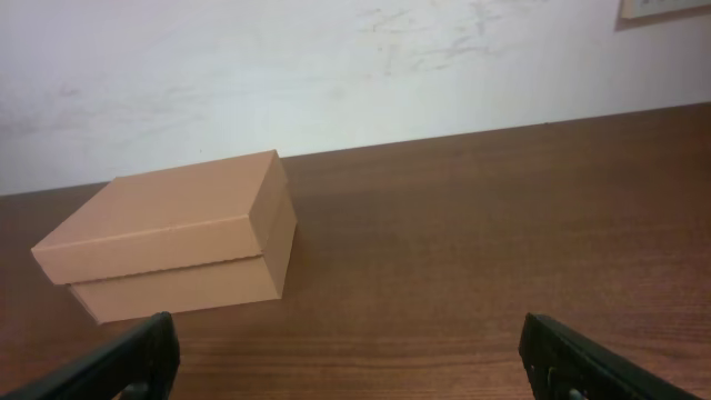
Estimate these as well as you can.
Tell the distance of the fingers tips to the lid at (186, 216).
a) 541 mm
b) 122 mm
c) 257 mm
-> c
